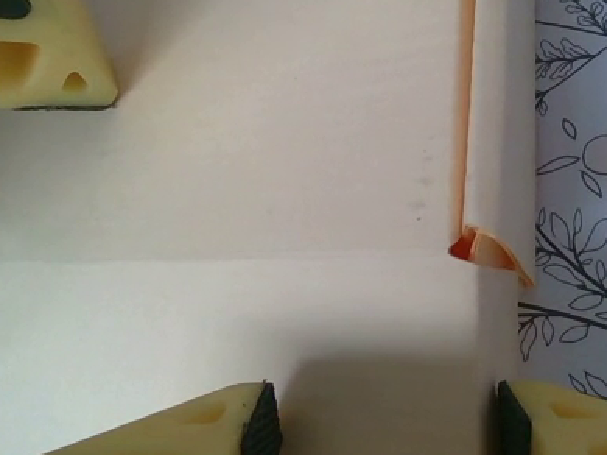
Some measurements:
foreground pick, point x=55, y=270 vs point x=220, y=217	point x=220, y=217
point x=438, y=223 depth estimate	0.093 m
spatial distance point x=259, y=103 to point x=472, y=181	0.045 m
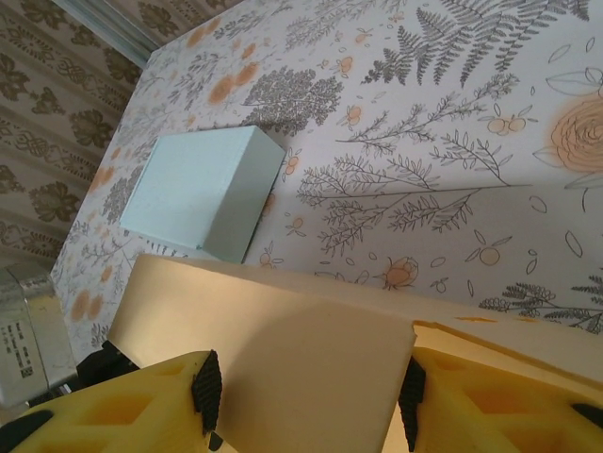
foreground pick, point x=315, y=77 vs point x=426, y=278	point x=426, y=278
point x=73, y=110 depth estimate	0.615 m
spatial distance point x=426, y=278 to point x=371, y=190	0.072 m
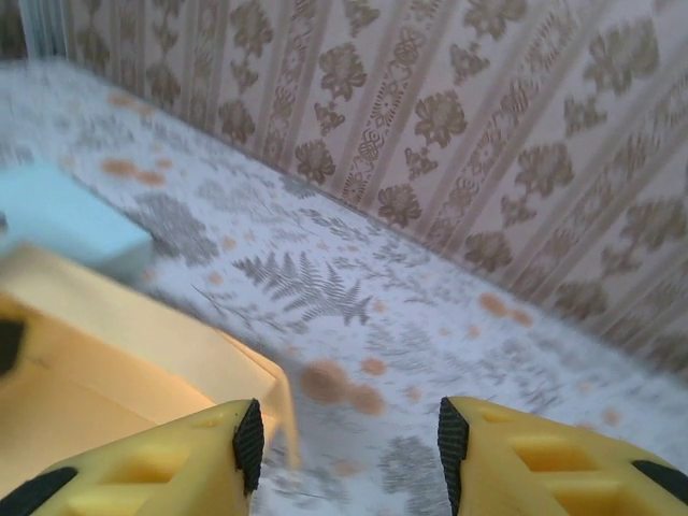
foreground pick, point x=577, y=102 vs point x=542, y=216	point x=577, y=102
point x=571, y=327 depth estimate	0.566 m
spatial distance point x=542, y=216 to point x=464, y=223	0.099 m
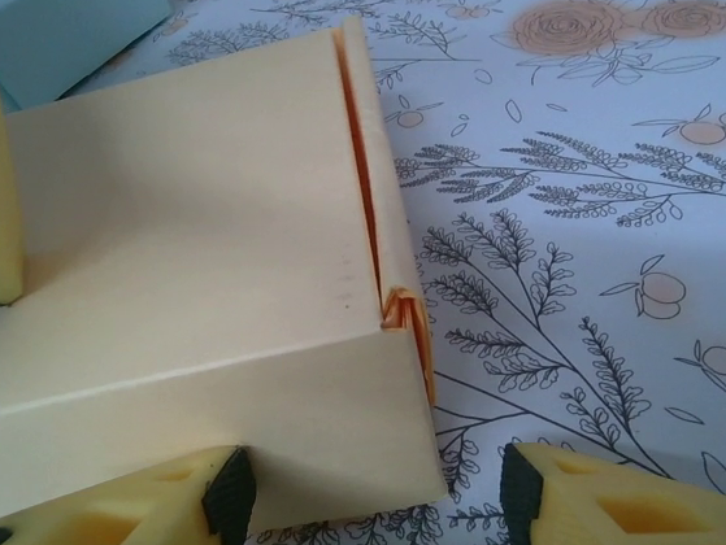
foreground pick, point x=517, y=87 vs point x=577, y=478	point x=577, y=478
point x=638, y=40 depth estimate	0.181 m
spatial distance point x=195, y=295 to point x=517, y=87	0.141 m
